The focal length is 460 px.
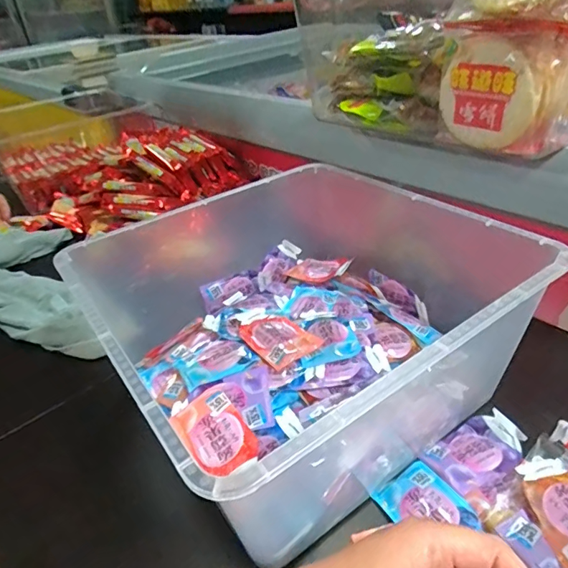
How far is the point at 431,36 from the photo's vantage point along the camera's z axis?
0.402m

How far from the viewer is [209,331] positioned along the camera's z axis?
42.3cm

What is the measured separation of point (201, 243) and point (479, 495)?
1.493ft

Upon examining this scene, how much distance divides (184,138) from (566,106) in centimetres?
58.2

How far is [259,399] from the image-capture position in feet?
1.127

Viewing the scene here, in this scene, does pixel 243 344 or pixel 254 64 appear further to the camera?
pixel 254 64

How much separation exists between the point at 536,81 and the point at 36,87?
1.871 m

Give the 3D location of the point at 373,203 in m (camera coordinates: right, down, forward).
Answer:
(0.110, -0.099, 0.566)

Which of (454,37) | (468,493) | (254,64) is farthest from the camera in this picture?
(254,64)

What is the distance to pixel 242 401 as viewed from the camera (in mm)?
343

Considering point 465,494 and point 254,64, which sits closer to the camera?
point 465,494

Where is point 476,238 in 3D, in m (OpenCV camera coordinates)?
(0.237, -0.056, 0.567)

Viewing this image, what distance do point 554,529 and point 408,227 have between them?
0.372 meters

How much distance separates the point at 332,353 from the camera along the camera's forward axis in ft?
1.220

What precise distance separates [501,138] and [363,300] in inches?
7.39

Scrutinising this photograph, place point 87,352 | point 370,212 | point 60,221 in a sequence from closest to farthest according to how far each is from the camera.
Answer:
point 87,352, point 370,212, point 60,221

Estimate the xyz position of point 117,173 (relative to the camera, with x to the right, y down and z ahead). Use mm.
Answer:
(-286, -191, 795)

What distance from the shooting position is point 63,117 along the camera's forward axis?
1.054 meters

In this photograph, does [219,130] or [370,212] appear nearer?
[370,212]

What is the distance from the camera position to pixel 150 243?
0.662 m

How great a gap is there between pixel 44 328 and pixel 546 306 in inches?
21.16

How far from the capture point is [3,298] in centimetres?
60.4

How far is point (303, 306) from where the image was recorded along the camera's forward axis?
44.7cm
